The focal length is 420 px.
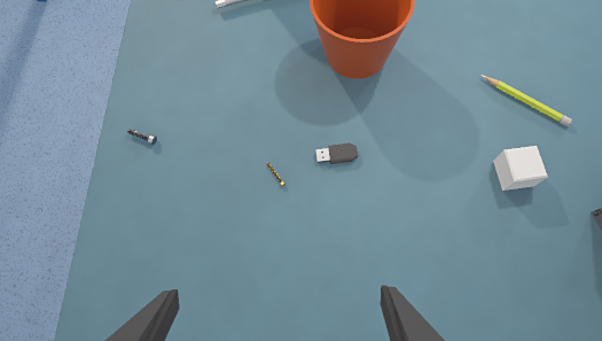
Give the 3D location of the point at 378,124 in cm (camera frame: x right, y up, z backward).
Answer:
(7.6, 4.5, -39.8)

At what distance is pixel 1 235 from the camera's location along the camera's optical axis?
131.0 cm

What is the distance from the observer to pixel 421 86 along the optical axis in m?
0.41

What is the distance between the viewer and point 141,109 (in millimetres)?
421

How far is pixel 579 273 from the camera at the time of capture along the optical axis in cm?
34.2

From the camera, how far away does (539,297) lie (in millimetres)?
338

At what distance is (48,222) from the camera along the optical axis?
4.310 feet

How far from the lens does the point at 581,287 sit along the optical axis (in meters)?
0.34

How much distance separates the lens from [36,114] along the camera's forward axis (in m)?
1.44

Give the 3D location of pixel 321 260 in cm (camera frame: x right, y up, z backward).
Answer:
(1.8, -7.5, -36.0)

